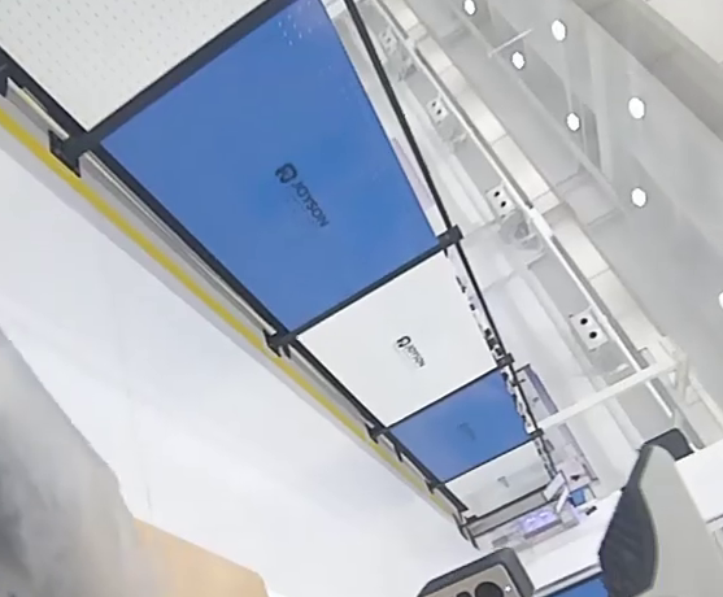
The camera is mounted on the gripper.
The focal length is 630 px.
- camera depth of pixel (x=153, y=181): 256.3 cm
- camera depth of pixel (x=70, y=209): 215.1 cm
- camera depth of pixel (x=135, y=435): 177.2 cm
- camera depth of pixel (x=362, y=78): 267.9 cm
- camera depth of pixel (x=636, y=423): 658.6 cm
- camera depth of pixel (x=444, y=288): 369.4 cm
